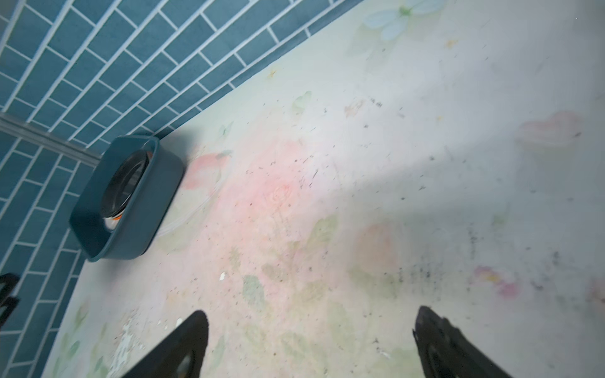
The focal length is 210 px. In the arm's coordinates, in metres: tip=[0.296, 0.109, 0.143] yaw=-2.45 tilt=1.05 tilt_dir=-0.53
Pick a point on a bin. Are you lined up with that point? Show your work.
Bin: at (144, 209)
Where the gripper would land, going straight down: (378, 318)
Gap right in the picture ≈ -0.396 m
Gap up in the picture ≈ 0.173 m
Picture right, in the arm's axes = (cos(yaw), sin(yaw)) = (cos(-2.45), sin(-2.45)) = (-0.770, -0.638)
Picture up, in the arm's axes = (-sin(yaw), cos(yaw)) = (0.638, -0.770)
Move = gap right × picture right + gap up × picture up = -0.396 × (-0.770, -0.638) + 0.173 × (0.638, -0.770) = (0.415, 0.119) m
Goal = tip + move = (0.296, 0.109) + (0.415, 0.119) = (0.711, 0.228) m
Length of the move = √(0.415² + 0.119²) = 0.432 m
Lined up (within 0.02 m)? 0.432 ≥ 0.02, so no
